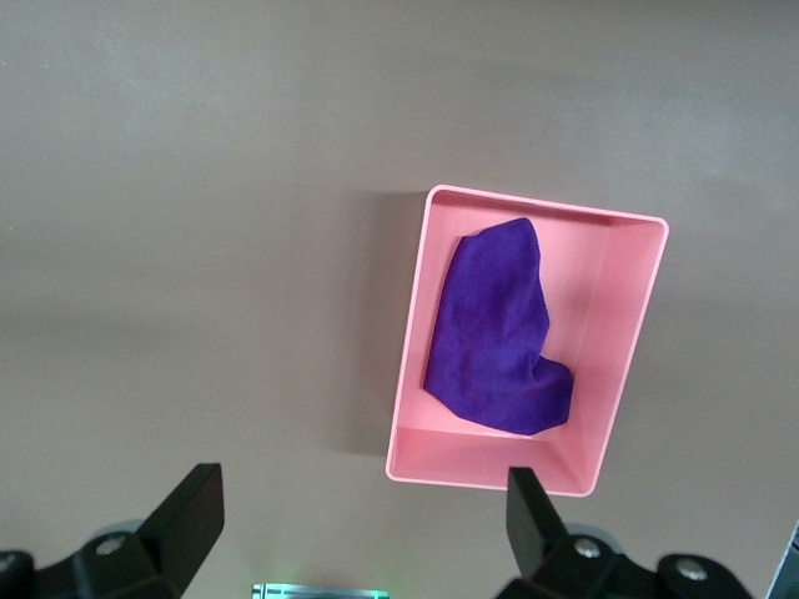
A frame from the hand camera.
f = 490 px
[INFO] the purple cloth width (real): 14.4 cm.
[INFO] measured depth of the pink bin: 57.2 cm.
